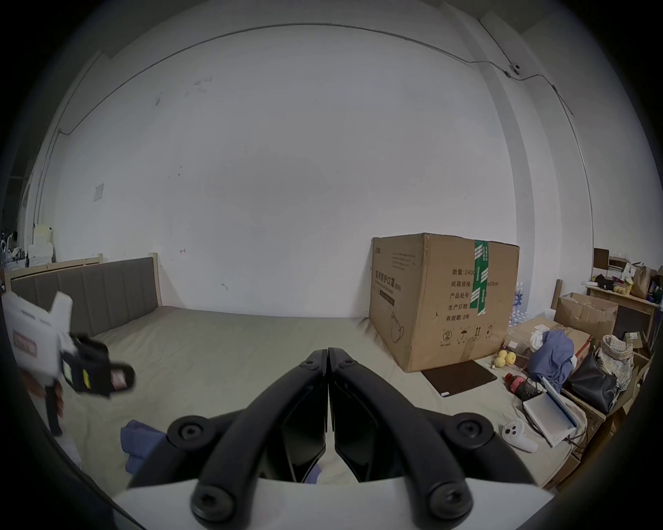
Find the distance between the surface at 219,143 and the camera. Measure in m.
1.023
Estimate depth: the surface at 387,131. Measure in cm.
108.5
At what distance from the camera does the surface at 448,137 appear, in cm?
109.9
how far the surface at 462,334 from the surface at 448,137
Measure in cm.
136.9
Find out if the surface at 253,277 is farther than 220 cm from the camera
no
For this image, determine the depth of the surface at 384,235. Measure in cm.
117.0
